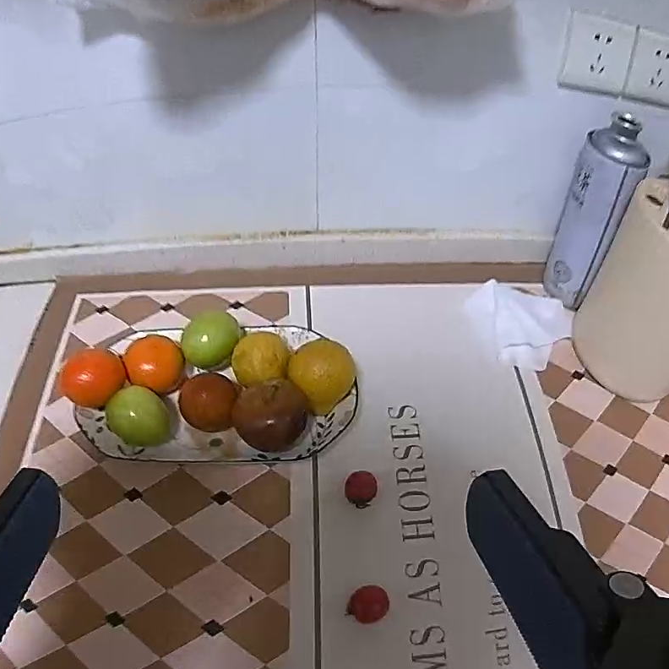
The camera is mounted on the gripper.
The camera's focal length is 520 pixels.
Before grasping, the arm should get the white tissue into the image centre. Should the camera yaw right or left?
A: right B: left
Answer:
A
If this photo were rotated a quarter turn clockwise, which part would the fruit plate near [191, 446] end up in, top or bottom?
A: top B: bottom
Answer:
A
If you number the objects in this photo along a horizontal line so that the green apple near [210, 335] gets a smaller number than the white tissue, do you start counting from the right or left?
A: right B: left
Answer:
B
